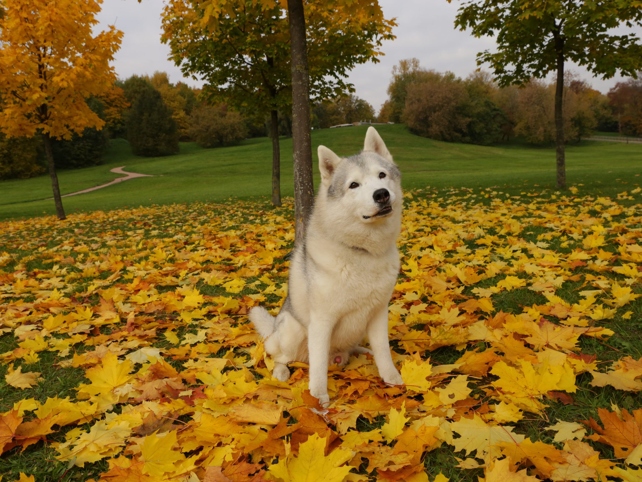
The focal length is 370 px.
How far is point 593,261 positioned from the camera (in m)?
4.37

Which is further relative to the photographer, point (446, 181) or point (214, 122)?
point (214, 122)

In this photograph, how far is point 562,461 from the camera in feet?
5.50

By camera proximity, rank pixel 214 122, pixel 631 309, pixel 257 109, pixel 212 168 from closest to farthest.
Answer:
pixel 631 309, pixel 257 109, pixel 212 168, pixel 214 122

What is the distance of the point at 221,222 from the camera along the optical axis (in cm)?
1080

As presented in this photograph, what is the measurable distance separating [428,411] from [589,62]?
44.8 ft

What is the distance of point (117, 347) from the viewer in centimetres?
330

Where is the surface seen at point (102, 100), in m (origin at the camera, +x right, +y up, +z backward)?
(-34.92, 22.50, -60.96)

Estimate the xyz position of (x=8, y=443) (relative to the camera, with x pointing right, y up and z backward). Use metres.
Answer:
(-1.75, -1.13, -2.15)

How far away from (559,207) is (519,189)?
431cm

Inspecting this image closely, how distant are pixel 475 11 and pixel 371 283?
501 inches

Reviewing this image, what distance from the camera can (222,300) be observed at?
423cm

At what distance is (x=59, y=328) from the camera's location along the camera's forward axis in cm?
378

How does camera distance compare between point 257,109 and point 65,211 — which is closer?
point 257,109

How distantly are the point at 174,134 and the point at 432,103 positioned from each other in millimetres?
40732

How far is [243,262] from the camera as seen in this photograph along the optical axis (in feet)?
18.9

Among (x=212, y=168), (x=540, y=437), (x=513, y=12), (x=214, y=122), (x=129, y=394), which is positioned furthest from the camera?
(x=214, y=122)

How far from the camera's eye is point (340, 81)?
12.8m

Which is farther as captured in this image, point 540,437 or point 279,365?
point 279,365

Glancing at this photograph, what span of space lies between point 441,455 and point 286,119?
219ft

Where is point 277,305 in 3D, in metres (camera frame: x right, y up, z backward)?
(-0.50, -0.75, -4.33)

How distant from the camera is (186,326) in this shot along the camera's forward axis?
3805 mm

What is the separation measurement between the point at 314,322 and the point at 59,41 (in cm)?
1468
